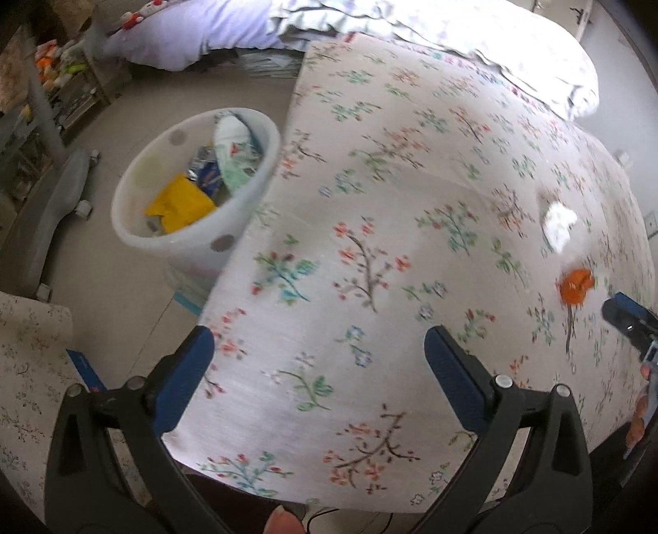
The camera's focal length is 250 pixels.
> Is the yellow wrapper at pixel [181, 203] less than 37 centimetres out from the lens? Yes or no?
Yes
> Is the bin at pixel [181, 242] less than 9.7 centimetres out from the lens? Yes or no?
No
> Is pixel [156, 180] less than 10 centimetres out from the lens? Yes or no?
No
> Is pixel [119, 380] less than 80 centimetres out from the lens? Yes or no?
Yes
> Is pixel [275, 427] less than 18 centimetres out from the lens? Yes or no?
Yes
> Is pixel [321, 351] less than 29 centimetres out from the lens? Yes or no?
Yes
